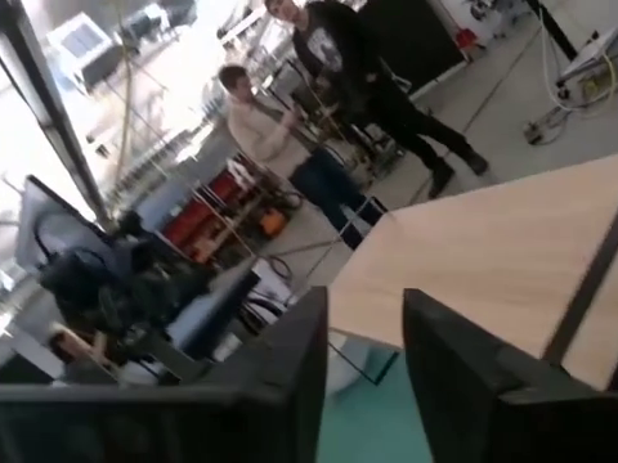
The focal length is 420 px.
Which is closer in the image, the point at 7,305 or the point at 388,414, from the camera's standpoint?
the point at 388,414

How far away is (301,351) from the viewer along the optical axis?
7.0 centimetres

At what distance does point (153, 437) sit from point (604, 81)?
3.42m

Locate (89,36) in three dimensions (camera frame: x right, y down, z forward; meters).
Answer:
(-2.051, -1.826, 3.981)

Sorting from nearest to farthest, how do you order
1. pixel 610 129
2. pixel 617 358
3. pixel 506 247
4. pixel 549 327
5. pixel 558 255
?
1. pixel 617 358
2. pixel 549 327
3. pixel 558 255
4. pixel 506 247
5. pixel 610 129

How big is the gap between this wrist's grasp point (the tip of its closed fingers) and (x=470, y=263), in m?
0.28

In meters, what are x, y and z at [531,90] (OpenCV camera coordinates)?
(2.021, -1.282, 3.690)

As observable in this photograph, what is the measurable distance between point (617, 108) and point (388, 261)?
270.8cm

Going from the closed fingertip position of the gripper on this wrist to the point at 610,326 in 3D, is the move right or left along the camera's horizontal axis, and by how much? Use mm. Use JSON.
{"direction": "right", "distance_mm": 146}

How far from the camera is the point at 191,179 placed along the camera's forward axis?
4.71 meters

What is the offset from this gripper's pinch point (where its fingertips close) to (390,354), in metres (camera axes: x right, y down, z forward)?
(0.111, 0.171, 0.530)

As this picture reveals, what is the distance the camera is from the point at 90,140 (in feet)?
14.30

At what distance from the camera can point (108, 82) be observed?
14.237 ft

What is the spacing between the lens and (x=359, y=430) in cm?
55.8

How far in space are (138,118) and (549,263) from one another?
477.9cm

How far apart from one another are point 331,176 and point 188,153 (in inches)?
81.46

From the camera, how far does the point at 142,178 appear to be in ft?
14.89

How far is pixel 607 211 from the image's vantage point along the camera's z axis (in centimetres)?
27.6

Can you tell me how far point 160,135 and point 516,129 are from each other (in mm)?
3522

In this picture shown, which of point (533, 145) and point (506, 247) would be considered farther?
point (533, 145)

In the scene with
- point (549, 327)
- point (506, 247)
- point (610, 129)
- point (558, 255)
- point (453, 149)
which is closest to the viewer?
point (549, 327)

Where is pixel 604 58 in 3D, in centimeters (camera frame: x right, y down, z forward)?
(196.1, -115.0, 266.1)

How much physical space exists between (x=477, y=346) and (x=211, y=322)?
3.970 ft

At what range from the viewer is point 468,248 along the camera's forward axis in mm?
384

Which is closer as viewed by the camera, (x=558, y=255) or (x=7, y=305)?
(x=558, y=255)

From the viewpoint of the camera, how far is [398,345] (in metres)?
0.35

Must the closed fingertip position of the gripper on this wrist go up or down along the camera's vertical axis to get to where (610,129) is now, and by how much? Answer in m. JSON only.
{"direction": "up", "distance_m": 0.608}
